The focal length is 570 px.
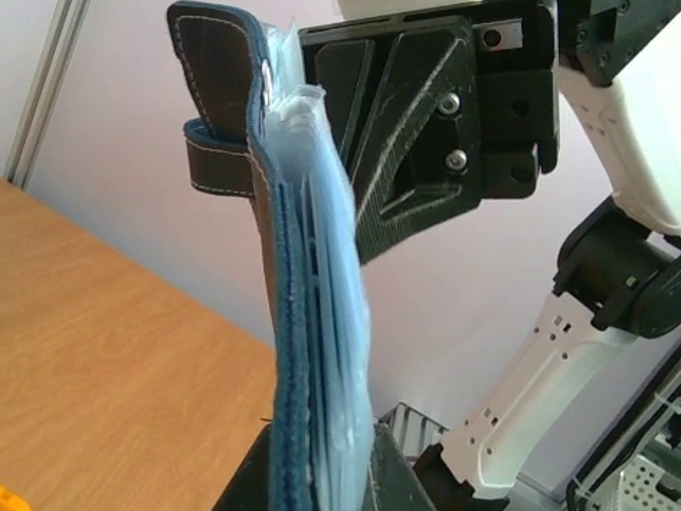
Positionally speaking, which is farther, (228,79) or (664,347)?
(664,347)

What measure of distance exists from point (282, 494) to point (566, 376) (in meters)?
0.456

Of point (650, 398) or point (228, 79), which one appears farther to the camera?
point (650, 398)

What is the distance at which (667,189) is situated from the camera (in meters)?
0.382

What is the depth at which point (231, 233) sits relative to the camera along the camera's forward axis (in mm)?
861

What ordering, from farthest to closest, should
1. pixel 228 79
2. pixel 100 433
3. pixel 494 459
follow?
pixel 100 433 > pixel 494 459 > pixel 228 79

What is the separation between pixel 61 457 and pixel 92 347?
0.553 feet

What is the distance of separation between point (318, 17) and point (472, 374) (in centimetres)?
56.1

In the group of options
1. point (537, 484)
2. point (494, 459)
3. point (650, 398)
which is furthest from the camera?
point (537, 484)

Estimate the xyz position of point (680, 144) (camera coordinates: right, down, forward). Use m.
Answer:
(0.216, -0.071, 0.363)

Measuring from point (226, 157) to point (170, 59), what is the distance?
74.4 centimetres

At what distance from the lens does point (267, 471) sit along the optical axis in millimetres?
72

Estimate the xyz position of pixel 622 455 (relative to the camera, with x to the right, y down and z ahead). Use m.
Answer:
(0.400, 0.284, 0.808)

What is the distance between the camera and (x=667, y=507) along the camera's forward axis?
2.896ft

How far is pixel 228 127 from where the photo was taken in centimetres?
15.5

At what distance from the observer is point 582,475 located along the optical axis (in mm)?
830

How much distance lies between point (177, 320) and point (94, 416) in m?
0.234

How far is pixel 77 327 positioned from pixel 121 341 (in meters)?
0.054

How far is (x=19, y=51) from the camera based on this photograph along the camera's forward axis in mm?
789

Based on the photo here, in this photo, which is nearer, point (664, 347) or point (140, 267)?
point (664, 347)

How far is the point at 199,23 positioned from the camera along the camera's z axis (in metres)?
0.143

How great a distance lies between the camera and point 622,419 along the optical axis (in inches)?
31.69

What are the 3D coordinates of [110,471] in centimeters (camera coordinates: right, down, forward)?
(-21.4, 20.1, 51.3)
